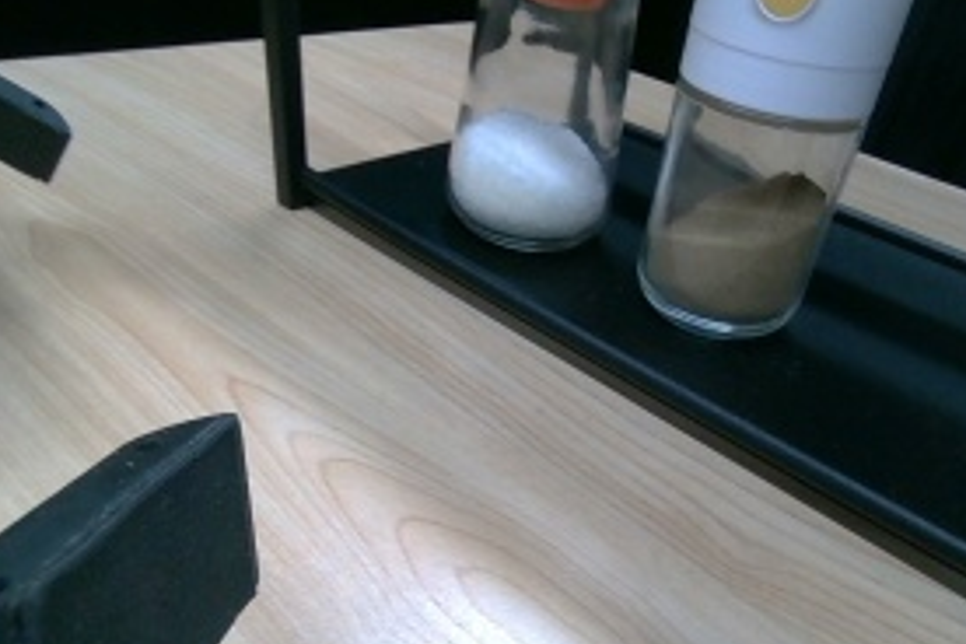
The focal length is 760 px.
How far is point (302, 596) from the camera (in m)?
0.170
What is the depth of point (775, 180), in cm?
22.7
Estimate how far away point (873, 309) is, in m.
0.305
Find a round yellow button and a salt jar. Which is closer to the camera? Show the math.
Round yellow button: pixel (778, 8), depth ≈ 19.8 cm
Salt jar: pixel (530, 169), depth ≈ 27.6 cm
Comparison: 19.8 < 27.6
Closer: round yellow button
